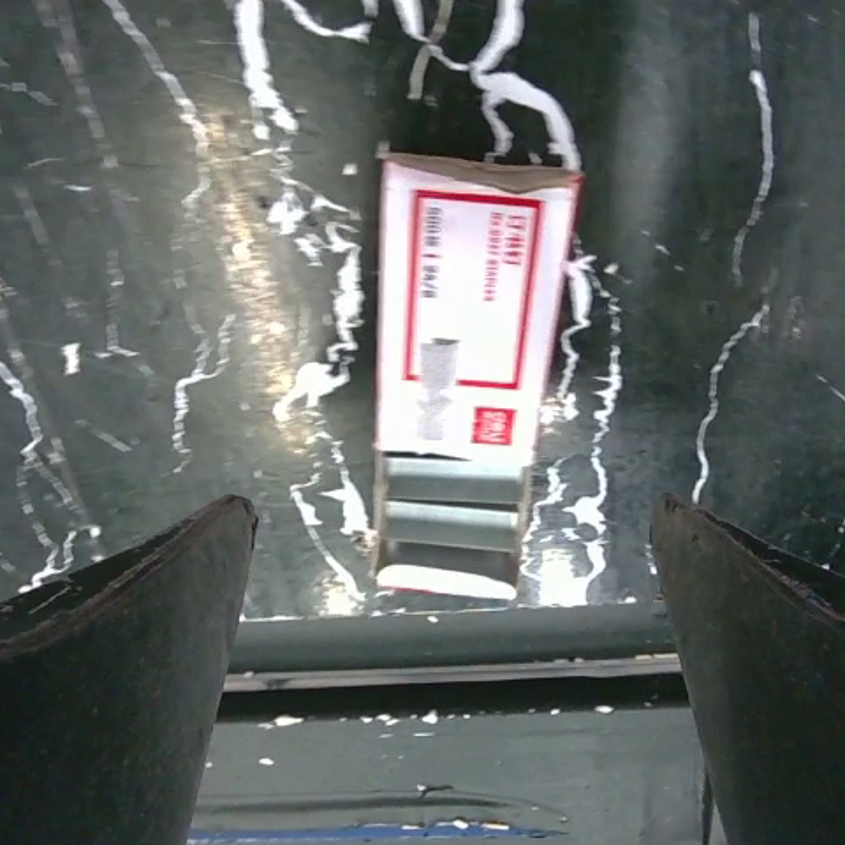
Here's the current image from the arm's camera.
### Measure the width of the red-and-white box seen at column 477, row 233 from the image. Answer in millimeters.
Maybe 39 mm.

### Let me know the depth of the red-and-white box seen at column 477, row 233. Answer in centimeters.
I'd estimate 14.5 cm.

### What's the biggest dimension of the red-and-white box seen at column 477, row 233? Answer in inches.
around 2.7 in

